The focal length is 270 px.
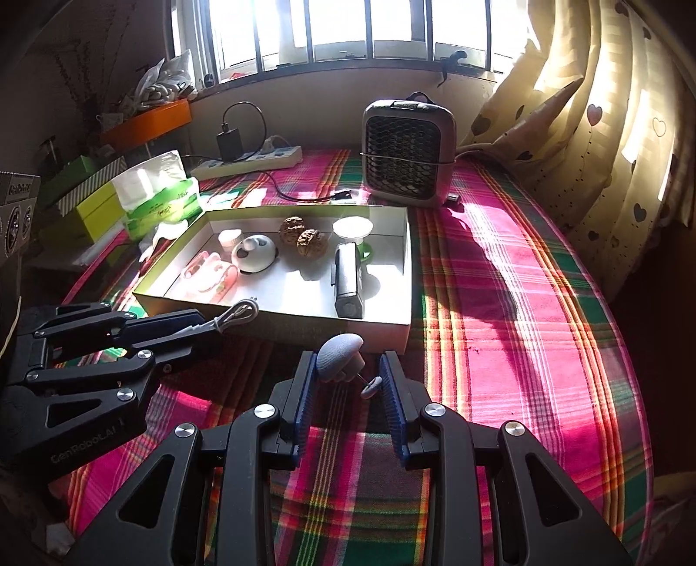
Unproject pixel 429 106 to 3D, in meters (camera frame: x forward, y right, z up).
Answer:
(0.237, 0.094, 0.207)

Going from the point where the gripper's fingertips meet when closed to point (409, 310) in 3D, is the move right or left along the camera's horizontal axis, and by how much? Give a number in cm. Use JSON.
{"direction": "right", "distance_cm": 3.8}

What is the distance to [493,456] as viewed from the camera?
2.41 inches

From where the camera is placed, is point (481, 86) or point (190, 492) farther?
point (481, 86)

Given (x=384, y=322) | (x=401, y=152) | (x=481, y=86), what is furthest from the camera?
(x=481, y=86)

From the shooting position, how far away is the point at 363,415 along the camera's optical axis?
15.3 cm

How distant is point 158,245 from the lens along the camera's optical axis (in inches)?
12.41

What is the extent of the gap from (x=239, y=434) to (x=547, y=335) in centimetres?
23.0

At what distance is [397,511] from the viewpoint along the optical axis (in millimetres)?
108

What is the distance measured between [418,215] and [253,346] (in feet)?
0.782

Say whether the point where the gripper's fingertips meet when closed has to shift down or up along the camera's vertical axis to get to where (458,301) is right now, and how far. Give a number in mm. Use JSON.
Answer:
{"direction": "up", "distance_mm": 28}

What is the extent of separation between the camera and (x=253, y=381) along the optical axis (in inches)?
6.83

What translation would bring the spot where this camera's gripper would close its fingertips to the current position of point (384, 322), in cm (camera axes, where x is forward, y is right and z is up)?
(2.8, 2.2, 1.9)

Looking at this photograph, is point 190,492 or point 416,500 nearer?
point 190,492

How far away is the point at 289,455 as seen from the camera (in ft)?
0.215

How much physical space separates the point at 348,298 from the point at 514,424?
137mm

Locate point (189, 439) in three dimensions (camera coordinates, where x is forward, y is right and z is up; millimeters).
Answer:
(60, -46, -44)

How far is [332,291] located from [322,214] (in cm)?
9.6

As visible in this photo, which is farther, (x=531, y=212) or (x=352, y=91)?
(x=352, y=91)

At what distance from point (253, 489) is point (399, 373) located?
0.069 metres

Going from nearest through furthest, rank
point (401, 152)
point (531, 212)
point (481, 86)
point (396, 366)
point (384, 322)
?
point (396, 366)
point (384, 322)
point (401, 152)
point (531, 212)
point (481, 86)

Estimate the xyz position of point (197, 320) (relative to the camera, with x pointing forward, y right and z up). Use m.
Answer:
(0.143, -0.089, -0.017)

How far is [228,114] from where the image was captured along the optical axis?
0.553m

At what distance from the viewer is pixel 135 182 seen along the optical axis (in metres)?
0.298

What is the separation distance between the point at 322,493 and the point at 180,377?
13.8 centimetres

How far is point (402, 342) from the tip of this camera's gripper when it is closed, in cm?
5.4

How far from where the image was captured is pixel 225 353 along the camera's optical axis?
0.190m
